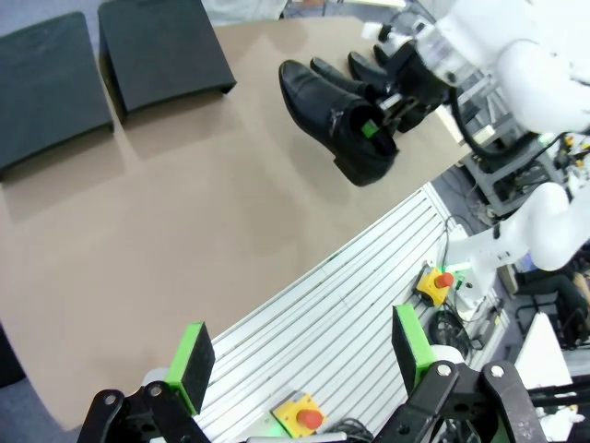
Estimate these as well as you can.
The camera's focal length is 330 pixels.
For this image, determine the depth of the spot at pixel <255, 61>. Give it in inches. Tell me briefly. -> 28 in from the camera.
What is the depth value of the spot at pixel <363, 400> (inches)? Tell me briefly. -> It's 27 in away.
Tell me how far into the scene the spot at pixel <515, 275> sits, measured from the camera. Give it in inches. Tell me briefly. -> Maybe 92 in.
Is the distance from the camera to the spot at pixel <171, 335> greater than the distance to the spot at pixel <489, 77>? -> No.
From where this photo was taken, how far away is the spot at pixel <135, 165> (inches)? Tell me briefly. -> I'd estimate 20 in.
